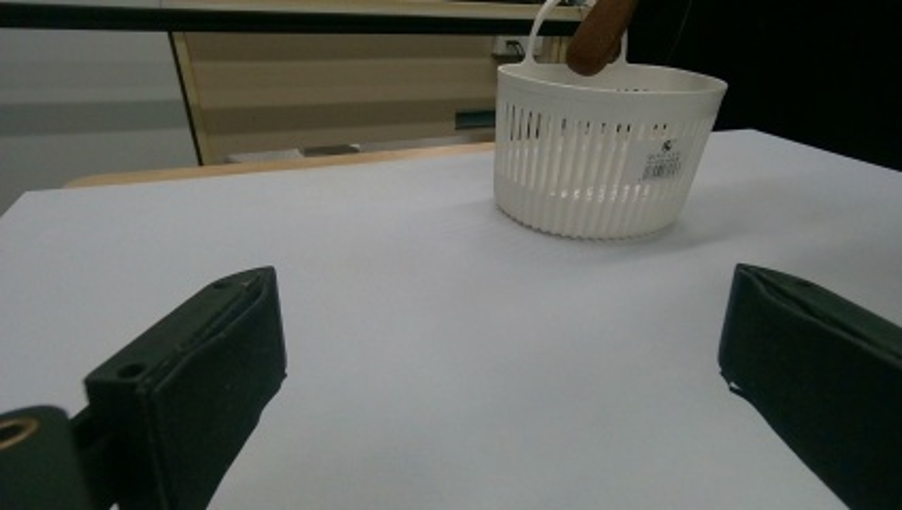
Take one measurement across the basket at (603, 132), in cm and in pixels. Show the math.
True span ≈ 14.7 cm
Opposite edges: (499, 92), (690, 185)
Span in the image = √((690 - 499)² + (185 - 92)²) = 212 px
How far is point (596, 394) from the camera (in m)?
0.20
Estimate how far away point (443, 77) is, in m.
1.48
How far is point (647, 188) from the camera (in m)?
0.30
